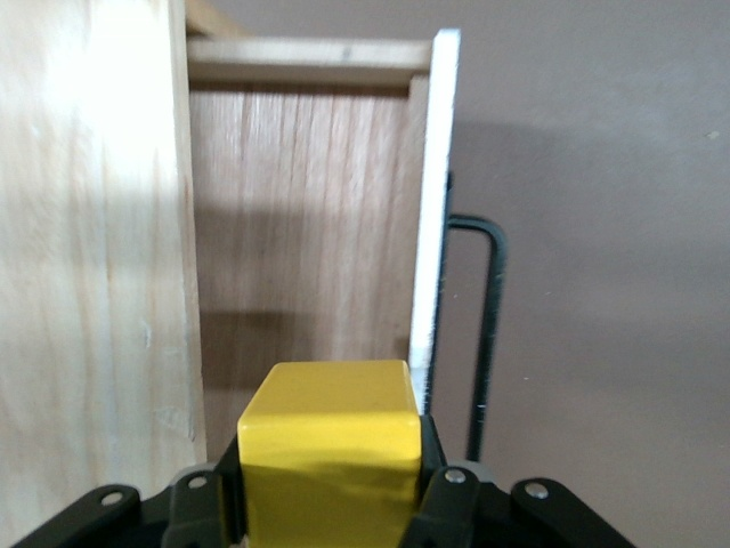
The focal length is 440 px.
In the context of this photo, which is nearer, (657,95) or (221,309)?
(221,309)

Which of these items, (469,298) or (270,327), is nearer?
(270,327)

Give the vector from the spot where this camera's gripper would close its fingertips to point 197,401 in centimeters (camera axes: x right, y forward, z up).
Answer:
(-6.7, 3.7, 0.2)

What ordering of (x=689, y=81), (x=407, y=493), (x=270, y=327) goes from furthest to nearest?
1. (x=689, y=81)
2. (x=270, y=327)
3. (x=407, y=493)

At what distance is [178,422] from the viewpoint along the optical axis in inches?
7.81

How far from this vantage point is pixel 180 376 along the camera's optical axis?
19.3cm

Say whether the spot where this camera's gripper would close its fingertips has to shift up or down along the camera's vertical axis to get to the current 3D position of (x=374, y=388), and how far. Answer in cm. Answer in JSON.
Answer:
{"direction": "up", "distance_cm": 2.5}

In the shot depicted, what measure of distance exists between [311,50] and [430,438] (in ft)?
0.53

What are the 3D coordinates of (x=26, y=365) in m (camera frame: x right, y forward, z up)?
(-0.159, 0.204, -0.042)

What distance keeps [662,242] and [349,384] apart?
327mm

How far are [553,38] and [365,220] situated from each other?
222 mm

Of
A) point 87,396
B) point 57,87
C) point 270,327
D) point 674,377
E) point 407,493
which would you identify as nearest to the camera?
point 407,493

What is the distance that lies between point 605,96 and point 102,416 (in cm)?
38.8

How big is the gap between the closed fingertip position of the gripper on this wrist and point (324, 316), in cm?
10.3

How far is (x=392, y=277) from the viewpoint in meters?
0.25

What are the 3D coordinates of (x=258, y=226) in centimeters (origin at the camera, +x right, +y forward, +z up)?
(-6.3, 25.3, 2.8)

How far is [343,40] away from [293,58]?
186 millimetres

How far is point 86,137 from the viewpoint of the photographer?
6.85 inches

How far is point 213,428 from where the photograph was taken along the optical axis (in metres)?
0.29

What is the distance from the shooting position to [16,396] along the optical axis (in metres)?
0.21

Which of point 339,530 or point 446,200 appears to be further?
point 446,200

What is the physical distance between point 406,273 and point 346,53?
0.11 metres

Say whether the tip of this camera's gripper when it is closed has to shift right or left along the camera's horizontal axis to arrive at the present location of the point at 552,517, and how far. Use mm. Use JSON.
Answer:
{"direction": "right", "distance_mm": 51}

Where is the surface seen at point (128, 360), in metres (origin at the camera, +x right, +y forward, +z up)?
(-0.107, 0.195, -0.038)

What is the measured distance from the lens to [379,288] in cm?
25.0

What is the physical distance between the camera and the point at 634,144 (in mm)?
338

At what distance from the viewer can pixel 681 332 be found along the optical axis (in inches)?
14.43
